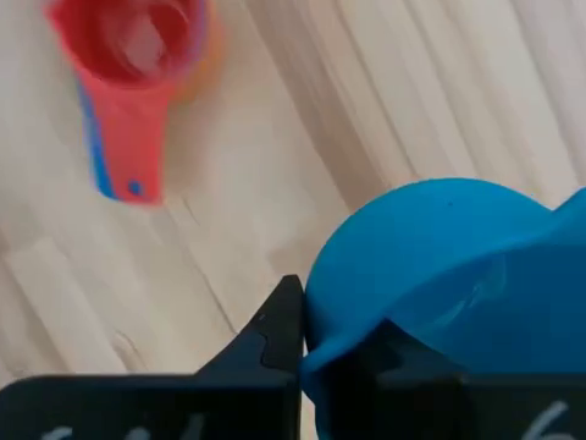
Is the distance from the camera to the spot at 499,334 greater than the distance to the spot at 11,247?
No.
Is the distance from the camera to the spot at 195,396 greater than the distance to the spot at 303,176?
No.
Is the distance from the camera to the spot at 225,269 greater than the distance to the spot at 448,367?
Yes.
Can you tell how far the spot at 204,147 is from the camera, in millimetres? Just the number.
272
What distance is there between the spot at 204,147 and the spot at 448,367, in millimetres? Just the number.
237
